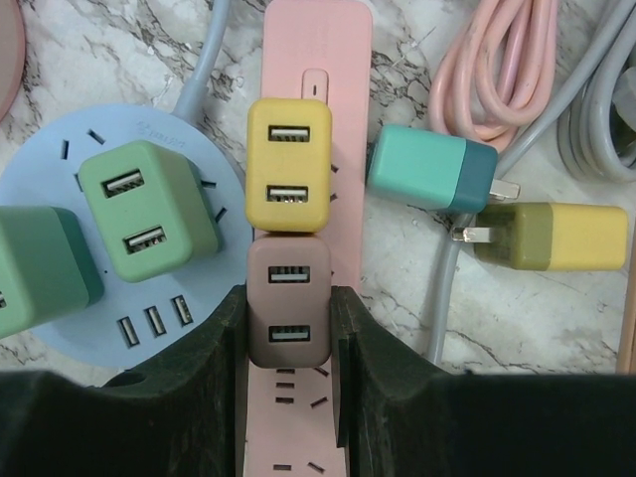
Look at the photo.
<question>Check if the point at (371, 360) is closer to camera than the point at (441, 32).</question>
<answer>Yes.</answer>
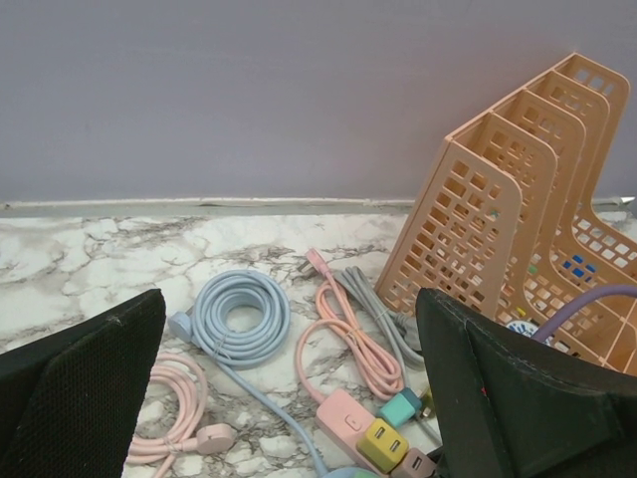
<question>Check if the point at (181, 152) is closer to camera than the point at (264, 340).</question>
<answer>No.</answer>
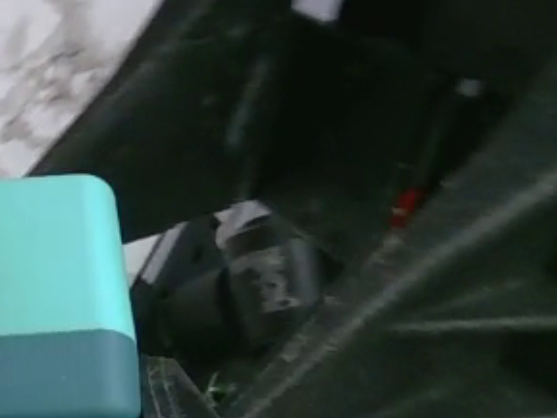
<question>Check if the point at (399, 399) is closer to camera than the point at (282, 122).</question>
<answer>Yes.</answer>
